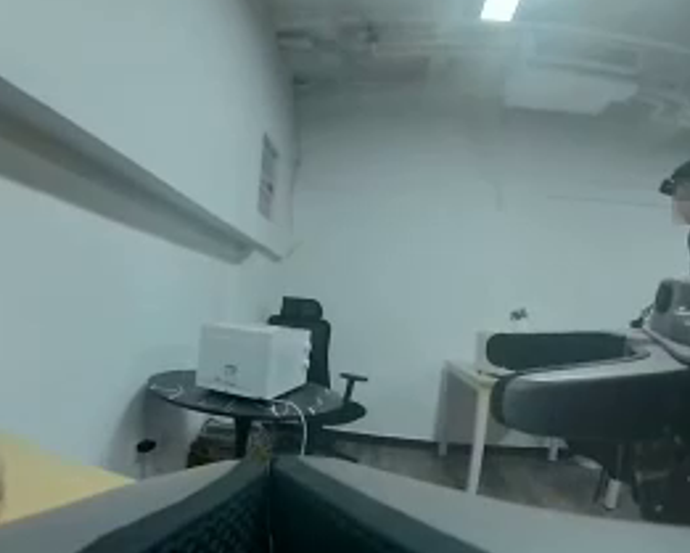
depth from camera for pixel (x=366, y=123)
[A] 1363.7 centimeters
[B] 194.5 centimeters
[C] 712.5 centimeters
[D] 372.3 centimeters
D
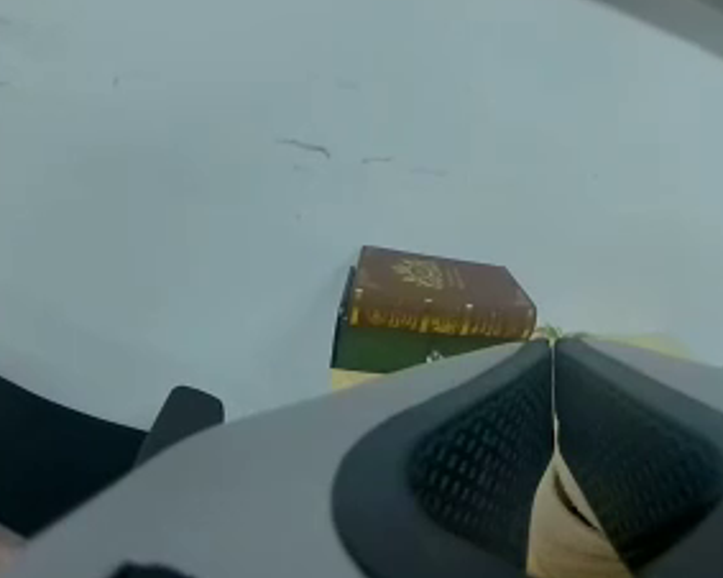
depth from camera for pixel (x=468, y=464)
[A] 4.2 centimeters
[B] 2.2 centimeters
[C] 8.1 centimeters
C
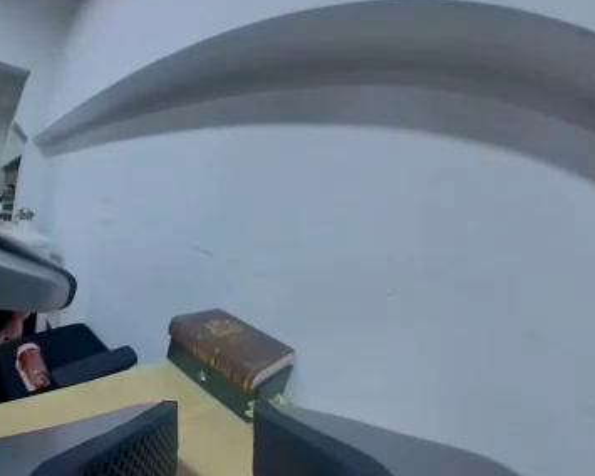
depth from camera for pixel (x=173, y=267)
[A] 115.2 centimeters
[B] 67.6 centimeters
B
